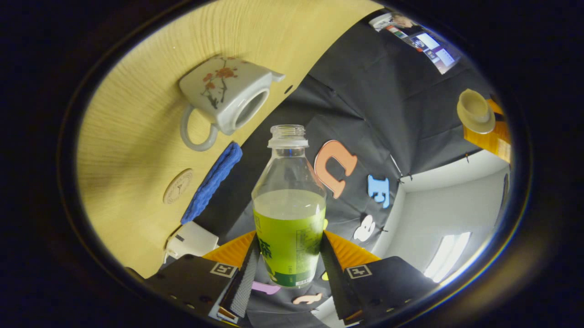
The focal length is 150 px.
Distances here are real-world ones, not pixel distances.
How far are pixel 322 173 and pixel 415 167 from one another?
1.23 meters

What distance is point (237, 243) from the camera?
0.10 meters

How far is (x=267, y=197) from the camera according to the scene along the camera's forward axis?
10.1cm

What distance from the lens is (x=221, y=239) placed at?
54.4 centimetres

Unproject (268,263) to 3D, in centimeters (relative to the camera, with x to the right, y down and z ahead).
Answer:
(-2.3, 10.2, 10.9)

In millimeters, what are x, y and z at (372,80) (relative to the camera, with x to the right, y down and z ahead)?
(468, -584, 626)

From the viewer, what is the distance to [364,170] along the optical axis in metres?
1.04

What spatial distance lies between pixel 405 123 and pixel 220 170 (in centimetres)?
117.2

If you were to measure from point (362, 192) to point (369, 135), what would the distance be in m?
0.53

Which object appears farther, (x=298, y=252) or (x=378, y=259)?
(x=298, y=252)

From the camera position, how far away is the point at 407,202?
2206mm

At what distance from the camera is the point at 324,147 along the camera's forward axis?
2.849ft

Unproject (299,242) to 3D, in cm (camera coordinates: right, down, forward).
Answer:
(0.4, 6.3, 9.7)

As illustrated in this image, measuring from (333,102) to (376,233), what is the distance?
1.32 m

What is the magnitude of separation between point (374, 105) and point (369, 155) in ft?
1.47

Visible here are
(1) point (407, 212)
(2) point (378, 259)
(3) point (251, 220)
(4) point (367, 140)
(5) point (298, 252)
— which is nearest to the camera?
(2) point (378, 259)

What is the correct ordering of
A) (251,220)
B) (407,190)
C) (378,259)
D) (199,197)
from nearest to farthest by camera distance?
(378,259) → (199,197) → (251,220) → (407,190)

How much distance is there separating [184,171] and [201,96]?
0.775 ft

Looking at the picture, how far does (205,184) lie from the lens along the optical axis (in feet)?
1.44

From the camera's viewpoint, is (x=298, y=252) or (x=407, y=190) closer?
(x=298, y=252)

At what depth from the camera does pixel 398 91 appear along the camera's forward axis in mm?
575

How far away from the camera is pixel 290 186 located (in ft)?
0.33

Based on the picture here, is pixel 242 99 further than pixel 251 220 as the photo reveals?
No
